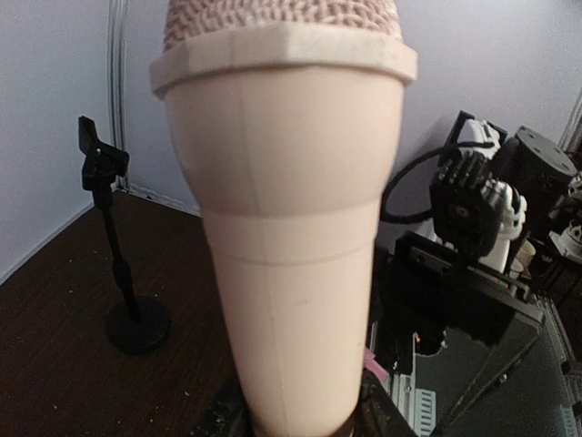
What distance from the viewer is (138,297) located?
0.469 m

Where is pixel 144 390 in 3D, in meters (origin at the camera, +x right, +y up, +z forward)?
(-0.221, -0.232, 0.359)

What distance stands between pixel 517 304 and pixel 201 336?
1.452 feet

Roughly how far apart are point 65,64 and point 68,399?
632 mm

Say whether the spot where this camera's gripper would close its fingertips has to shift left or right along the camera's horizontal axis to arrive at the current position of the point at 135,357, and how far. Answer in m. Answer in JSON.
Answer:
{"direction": "left", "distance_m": 0.252}

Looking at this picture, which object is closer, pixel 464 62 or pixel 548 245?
pixel 464 62

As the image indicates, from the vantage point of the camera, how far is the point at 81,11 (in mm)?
428

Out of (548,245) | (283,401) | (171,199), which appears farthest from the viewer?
(548,245)

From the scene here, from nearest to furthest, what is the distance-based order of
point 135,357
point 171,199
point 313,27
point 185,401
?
1. point 313,27
2. point 185,401
3. point 135,357
4. point 171,199

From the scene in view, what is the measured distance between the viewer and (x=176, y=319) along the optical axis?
0.471m

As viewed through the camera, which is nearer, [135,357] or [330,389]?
[330,389]

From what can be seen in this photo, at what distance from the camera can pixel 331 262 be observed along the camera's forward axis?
0.163 ft

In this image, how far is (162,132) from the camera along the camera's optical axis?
2.232 ft

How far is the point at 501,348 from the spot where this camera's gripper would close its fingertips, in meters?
0.113

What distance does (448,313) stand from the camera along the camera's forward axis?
7.18 inches

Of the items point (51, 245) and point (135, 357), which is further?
point (51, 245)

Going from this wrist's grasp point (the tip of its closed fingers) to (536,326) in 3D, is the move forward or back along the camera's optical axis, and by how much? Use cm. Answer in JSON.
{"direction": "forward", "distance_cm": 3.5}

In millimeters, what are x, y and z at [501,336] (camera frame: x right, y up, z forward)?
(122, -65, 149)

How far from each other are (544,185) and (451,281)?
3.90 inches

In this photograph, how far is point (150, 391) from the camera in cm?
36.1

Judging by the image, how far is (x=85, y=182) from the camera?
0.241 m

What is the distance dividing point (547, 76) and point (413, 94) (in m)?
0.298

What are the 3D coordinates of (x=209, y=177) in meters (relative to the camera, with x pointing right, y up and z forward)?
(-0.014, 0.008, 0.045)

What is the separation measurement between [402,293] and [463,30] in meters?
0.519

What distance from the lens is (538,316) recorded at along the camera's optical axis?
0.438ft

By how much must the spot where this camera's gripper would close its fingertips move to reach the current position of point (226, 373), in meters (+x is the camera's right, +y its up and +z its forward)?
(-0.109, -0.165, 0.322)

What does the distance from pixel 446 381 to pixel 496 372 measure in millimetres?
415
